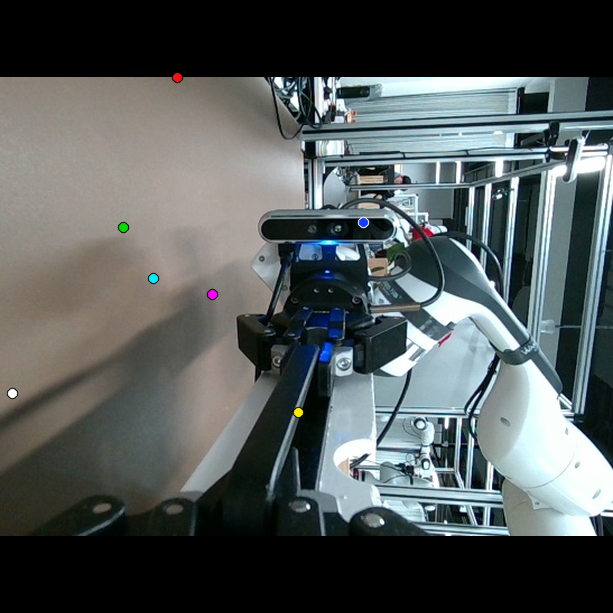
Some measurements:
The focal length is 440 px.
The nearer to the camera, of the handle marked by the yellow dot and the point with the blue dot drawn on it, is the handle marked by the yellow dot.
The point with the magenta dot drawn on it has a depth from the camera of 548 mm.
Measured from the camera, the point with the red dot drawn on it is 439 mm away.
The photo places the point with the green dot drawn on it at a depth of 343 mm.
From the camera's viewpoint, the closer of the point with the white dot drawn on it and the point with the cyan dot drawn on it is the point with the white dot drawn on it.
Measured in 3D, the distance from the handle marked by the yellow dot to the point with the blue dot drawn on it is 191 mm.
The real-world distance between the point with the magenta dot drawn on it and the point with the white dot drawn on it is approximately 326 mm.
